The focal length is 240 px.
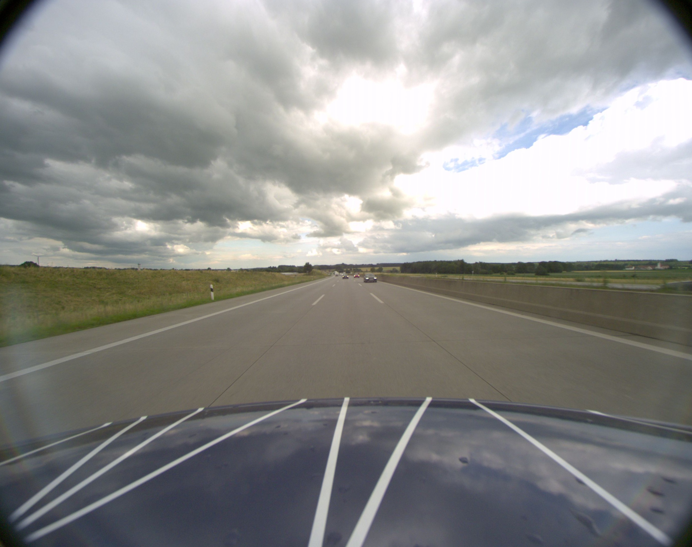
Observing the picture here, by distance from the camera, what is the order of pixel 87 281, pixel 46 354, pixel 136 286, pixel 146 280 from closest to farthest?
1. pixel 46 354
2. pixel 87 281
3. pixel 136 286
4. pixel 146 280

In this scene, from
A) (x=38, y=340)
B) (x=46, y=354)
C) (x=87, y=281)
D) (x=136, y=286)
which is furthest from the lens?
(x=136, y=286)

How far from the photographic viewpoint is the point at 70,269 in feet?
92.0

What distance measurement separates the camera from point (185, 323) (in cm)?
906

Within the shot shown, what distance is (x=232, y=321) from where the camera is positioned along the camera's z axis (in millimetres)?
9002

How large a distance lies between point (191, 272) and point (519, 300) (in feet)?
186

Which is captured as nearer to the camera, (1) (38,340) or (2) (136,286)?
(1) (38,340)

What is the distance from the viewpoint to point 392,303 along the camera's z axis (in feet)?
40.7

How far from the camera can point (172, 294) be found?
29681 mm

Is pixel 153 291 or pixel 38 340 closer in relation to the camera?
pixel 38 340

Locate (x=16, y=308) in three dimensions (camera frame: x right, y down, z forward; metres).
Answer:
(-24.97, 2.41, 18.35)

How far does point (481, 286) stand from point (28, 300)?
32.7 meters

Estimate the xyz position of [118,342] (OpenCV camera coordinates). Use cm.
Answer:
(-623, 179, 662)

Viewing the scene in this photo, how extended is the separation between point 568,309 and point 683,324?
232cm

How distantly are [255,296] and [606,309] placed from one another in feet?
64.0

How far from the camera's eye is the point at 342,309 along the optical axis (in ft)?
35.9

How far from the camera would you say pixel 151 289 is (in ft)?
107

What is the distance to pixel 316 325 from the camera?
791cm

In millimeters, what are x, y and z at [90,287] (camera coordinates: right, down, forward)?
(-27745, 1242, 26209)

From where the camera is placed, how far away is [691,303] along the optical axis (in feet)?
17.1

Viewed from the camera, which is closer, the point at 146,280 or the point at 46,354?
the point at 46,354

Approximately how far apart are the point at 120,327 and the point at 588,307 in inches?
575

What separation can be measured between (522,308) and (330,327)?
6.76 metres
